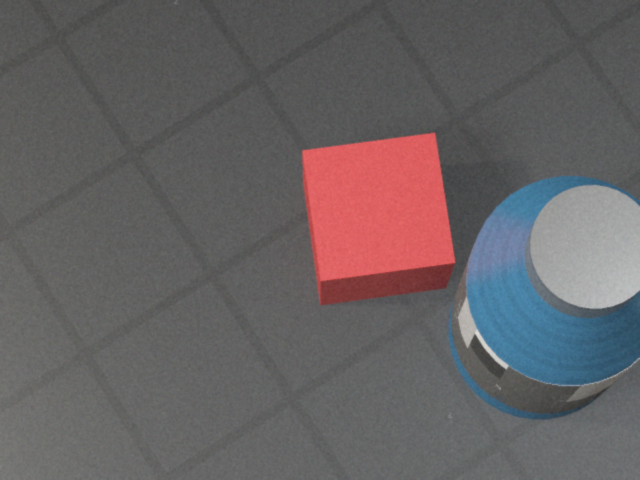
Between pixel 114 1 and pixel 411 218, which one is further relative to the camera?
pixel 114 1

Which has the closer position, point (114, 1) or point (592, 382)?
point (592, 382)

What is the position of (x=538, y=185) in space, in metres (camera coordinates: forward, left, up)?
(0.505, -0.056, 0.014)

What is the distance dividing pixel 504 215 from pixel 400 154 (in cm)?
6.4

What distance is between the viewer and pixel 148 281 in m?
0.587

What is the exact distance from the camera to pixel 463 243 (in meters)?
0.590

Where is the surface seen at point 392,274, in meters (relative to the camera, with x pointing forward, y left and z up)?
(0.554, -0.020, -0.010)

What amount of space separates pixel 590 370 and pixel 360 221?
0.292ft

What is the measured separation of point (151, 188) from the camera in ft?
1.947

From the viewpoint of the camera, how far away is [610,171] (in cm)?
59.5

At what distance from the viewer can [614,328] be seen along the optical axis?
0.485m

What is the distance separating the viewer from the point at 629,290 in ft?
1.526

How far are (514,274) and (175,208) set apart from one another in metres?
0.141

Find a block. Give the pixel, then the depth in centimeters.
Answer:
(377, 219), 55.3 centimeters

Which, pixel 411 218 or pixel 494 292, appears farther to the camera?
pixel 411 218

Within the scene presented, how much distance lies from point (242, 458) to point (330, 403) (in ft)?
0.100

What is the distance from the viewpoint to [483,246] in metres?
0.501

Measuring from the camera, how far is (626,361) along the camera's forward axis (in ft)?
1.630
